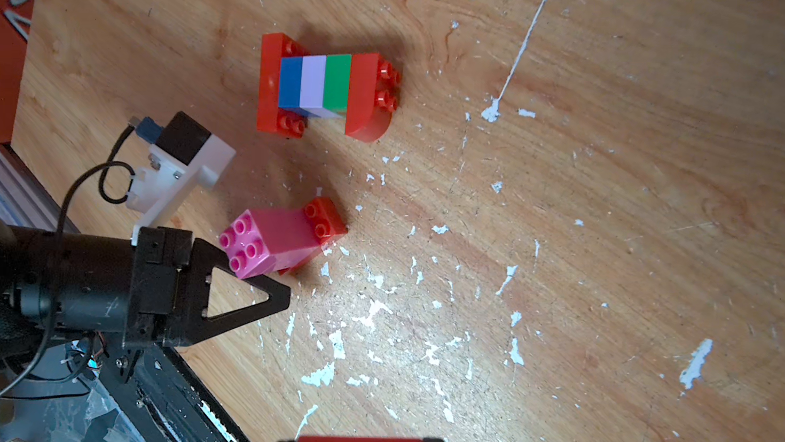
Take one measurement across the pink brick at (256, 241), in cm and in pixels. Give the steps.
Actual span ≈ 6.7 cm
Edge pixels: (223, 249), (313, 229)
Apparent span = √((313 - 223)² + (249 - 229)²) = 92 px
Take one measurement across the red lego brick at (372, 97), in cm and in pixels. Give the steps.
Actual span ≈ 3.4 cm
Edge pixels: (349, 95), (398, 100)
Apparent span = √((398 - 349)² + (100 - 95)²) = 49 px
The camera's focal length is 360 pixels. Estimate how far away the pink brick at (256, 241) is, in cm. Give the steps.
Depth = focal length · actual span / apparent span = 360 · 6.7 / 92 = 26.2 cm
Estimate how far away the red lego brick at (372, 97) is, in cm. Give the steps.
Depth = focal length · actual span / apparent span = 360 · 3.4 / 49 = 25.0 cm
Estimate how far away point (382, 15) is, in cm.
25.5
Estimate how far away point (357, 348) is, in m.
0.291
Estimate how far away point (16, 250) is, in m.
0.205
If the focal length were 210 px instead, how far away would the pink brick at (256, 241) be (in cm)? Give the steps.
Depth = focal length · actual span / apparent span = 210 · 6.7 / 92 = 15.3 cm
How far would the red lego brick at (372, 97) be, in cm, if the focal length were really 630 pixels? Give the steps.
Depth = focal length · actual span / apparent span = 630 · 3.4 / 49 = 43.7 cm
